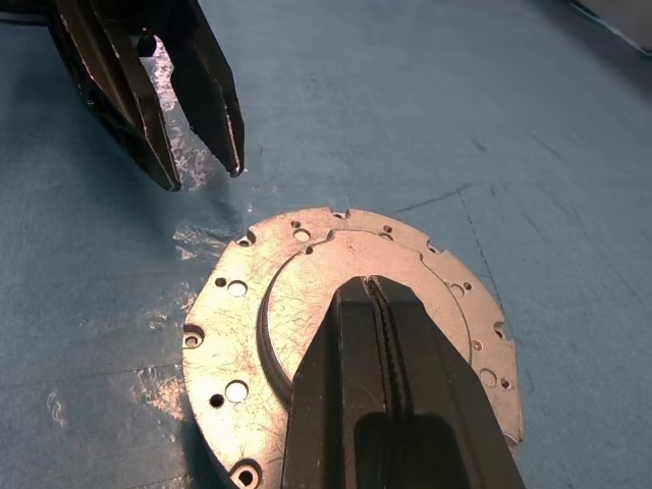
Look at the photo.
> What depth does the camera see the surface at (60, 258) at?
Approximately 7 in
> Distance of the lid at (307, 275) from the lens?
Approximately 5 in
> What's the z-distance of the surface at (24, 446) from the camera?
Approximately 5 in
> Tell me the distance from the viewpoint to the surface at (70, 141).
Approximately 8 in
> How far away from the viewer does the surface at (241, 195) sit?
Approximately 8 in
> Measure the straight-line distance from the lid at (307, 275) to the surface at (70, 141).
Approximately 7 in
> At what distance from the camera does the surface at (130, 213) appear?
Approximately 7 in
> What's the range from the camera to the surface at (16, 397)?
Approximately 5 in
